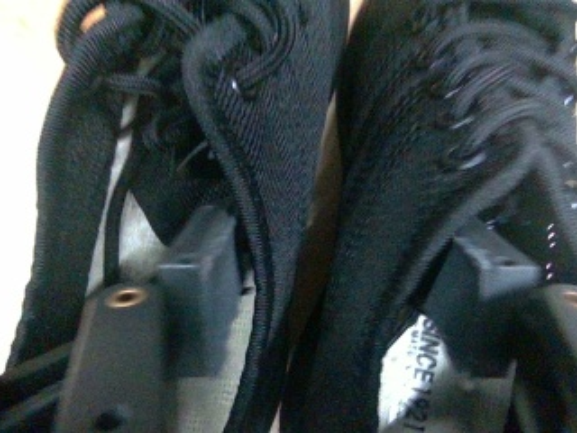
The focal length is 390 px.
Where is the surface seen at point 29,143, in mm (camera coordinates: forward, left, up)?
(191, 126, 36)

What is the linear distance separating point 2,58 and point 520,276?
0.796ft

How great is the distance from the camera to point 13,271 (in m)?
0.182

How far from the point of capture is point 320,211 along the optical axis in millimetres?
178

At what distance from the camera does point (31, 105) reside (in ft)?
0.635

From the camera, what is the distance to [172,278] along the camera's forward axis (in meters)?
0.077

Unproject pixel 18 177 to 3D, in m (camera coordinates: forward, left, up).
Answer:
(0.188, 0.130, 0.019)

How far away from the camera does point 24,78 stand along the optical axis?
196 millimetres

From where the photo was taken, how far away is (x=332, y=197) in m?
0.179

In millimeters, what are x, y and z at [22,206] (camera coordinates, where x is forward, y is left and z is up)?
(186, 127, 5)

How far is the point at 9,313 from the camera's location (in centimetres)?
17.9

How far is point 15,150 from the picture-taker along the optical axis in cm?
19.0

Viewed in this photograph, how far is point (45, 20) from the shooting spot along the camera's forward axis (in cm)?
20.0
